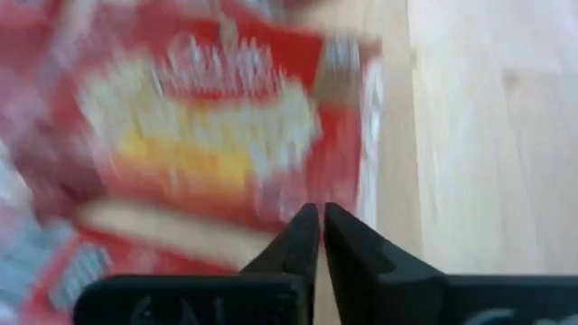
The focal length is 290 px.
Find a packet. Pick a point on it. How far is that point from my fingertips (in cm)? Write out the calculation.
Where the fingertips would meet: pixel (318, 214), depth ≈ 10.9 cm
Packet: pixel (229, 106), depth ≈ 14.5 cm
Forward = object depth − fingertip depth = 14.5 − 10.9 = 3.6 cm
Right of the fingertips ≈ -4.1 cm
Down from the fingertips ≈ -4.7 cm
Straight-line distance = √(forward² + right² + down²) = √(3.6² + (-4.1)² + (-4.7)²) = 7.2 cm
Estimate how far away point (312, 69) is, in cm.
15.1
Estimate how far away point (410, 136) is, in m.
0.145
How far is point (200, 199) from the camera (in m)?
0.131
